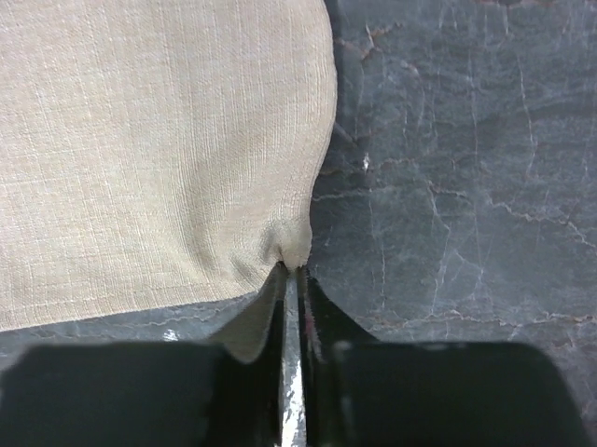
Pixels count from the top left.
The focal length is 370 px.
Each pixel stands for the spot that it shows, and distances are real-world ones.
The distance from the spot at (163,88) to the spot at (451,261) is 0.13 m.
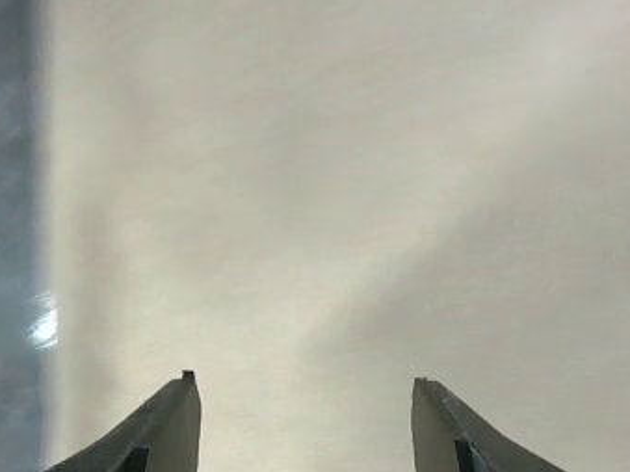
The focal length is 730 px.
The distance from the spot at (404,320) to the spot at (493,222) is 0.04 m.
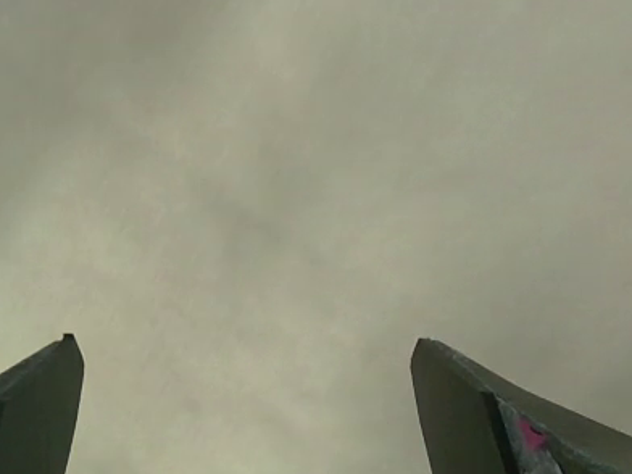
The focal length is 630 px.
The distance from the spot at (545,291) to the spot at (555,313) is 0.01 m.
